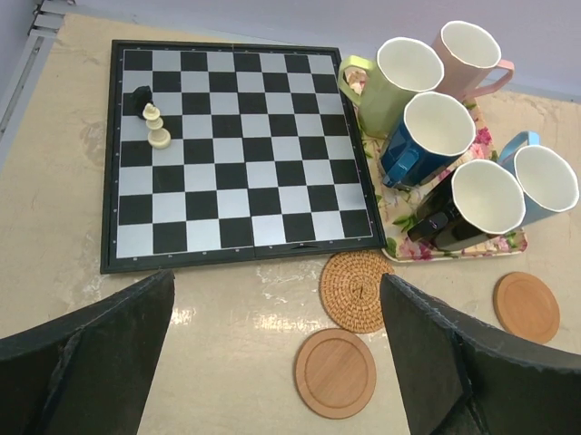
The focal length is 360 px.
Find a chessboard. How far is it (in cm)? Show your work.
Position in the image: (260, 174)
Opposite edges: (105, 156), (364, 156)
Size in pixels = 364 − 105 = 259 px
True size ≈ 31.4 cm
Depth = focal length × true size / size in pixels = 360 × 31.4 / 259 = 43.6 cm
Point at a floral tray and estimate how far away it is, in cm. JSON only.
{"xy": [396, 204], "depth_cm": 46.8}
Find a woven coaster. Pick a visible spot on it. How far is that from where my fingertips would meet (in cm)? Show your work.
Where the fingertips would meet: pixel (276, 278), depth ≈ 14.8 cm
Woven coaster: pixel (351, 275), depth ≈ 41.7 cm
Forward = object depth − fingertip depth = 41.7 − 14.8 = 26.9 cm
Right of the fingertips ≈ 7.3 cm
Down from the fingertips ≈ 4.1 cm
Total distance = √(forward² + right² + down²) = √(26.9² + 7.3² + 4.1²) = 28.2 cm
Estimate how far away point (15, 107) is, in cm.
44.1
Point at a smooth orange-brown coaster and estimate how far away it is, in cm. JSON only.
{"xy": [525, 304], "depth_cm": 44.7}
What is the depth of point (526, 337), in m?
0.43
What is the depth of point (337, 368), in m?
0.38
